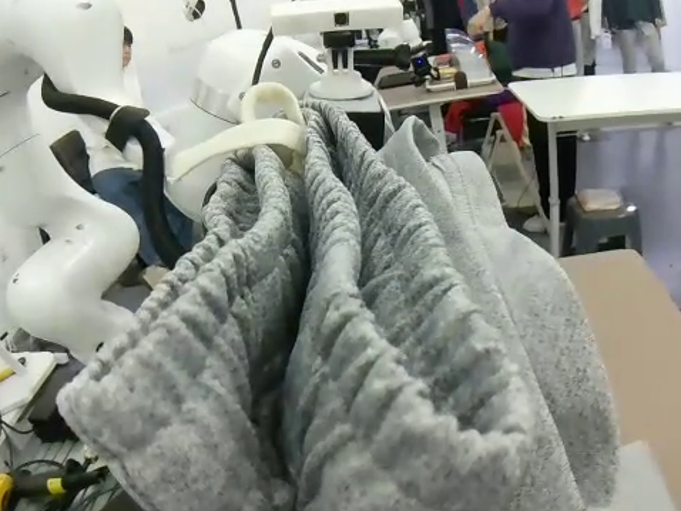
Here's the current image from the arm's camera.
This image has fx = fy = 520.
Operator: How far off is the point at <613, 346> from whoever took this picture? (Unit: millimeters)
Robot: roughly 585 mm
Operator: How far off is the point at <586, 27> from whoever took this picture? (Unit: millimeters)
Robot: roughly 3408 mm
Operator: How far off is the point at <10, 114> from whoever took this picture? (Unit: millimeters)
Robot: roughly 582 mm
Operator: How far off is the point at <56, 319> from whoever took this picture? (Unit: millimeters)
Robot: roughly 600 mm
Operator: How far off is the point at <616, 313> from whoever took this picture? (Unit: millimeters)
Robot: roughly 635 mm
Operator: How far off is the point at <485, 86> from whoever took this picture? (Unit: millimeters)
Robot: roughly 1984 mm
